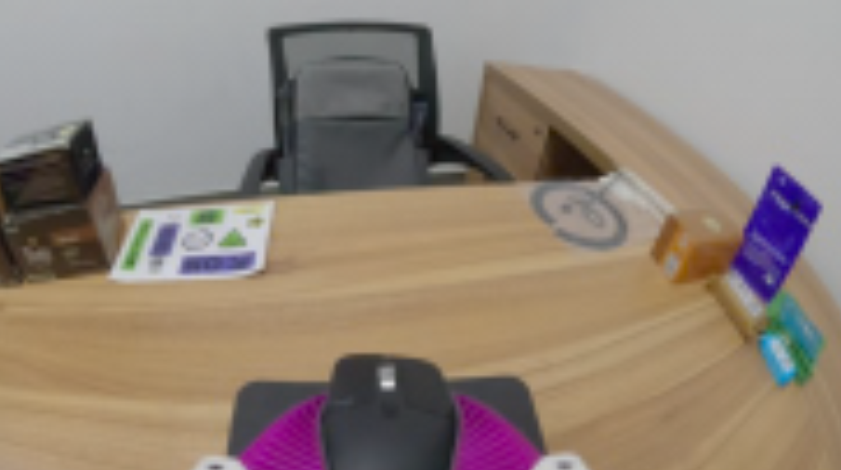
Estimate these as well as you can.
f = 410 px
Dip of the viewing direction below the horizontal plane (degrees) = 38
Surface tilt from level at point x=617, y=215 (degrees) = 1
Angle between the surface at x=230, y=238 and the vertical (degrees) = 89
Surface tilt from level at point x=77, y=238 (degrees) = 88
